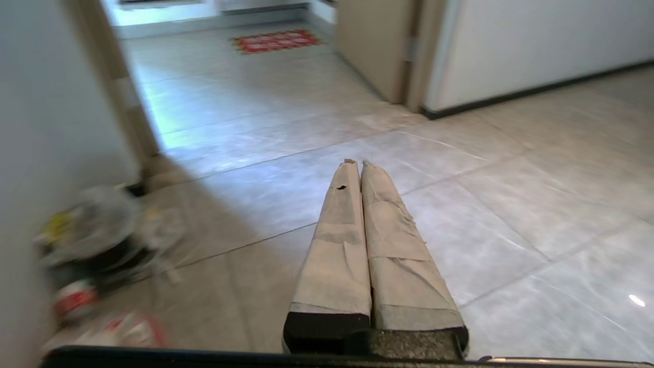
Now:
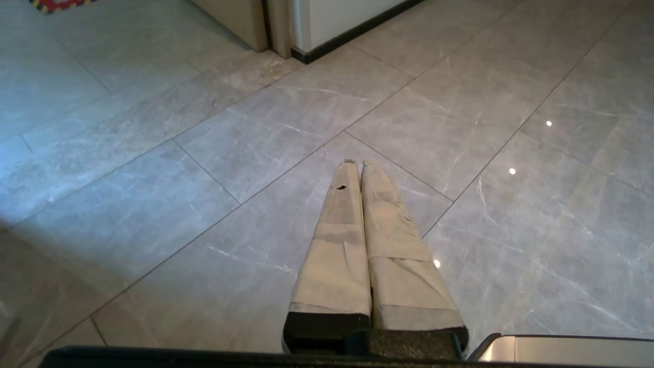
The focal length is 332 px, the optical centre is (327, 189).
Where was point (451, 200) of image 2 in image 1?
[548, 259]
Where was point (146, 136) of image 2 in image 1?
[292, 144]
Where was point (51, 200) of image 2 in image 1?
[218, 170]
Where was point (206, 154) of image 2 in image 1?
[333, 167]
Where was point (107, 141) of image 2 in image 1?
[263, 142]
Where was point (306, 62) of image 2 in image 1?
[431, 118]
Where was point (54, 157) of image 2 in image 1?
[226, 144]
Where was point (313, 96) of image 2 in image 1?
[431, 145]
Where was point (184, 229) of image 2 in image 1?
[304, 215]
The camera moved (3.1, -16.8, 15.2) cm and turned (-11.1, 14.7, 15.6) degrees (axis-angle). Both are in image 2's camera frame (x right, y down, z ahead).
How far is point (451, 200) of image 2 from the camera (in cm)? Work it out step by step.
Same point in image 1: (548, 259)
Lens distortion: small
With the camera's turn undone = (548, 259) rotated by (11.1, -14.7, -15.6) degrees = (442, 146)
Disparity in y = 146 − 200 = -54 px
Pixels from centre = 146 − 189 = -43 px
Depth = (focal length × move down − pixels from centre × move ahead) ÷ disparity = (332 × (-16.8) − (-43) × 15.2) ÷ (-54) = (-5577.6 − (-653.6)) ÷ (-54) = -4924 ÷ (-54) = 91.2 cm
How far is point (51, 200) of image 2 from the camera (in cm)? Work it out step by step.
Same point in image 1: (218, 170)
Lens distortion: small
With the camera's turn undone = (218, 170) rotated by (11.1, -14.7, -15.6) degrees = (98, 146)
Disparity in y = 146 − 200 = -54 px
Pixels from centre = 146 − 189 = -43 px
Depth = (focal length × move down − pixels from centre × move ahead) ÷ disparity = (332 × (-16.8) − (-43) × 15.2) ÷ (-54) = (-5577.6 − (-653.6)) ÷ (-54) = -4924 ÷ (-54) = 91.2 cm
